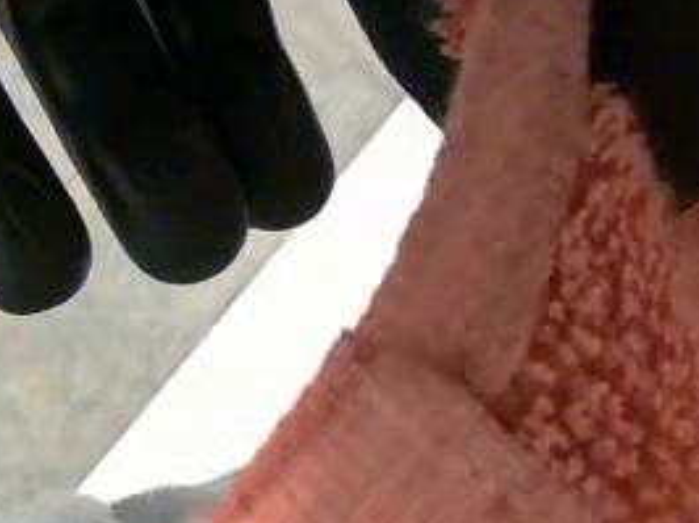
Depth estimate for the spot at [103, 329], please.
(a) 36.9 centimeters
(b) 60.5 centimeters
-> b
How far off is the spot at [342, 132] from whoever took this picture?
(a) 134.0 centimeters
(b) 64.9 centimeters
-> b
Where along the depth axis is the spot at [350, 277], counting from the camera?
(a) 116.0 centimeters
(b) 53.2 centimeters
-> b
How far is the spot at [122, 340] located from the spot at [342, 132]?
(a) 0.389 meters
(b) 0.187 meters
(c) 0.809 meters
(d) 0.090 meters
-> b
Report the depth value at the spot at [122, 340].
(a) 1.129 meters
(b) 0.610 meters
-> b
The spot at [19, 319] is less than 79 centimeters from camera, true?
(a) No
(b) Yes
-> b
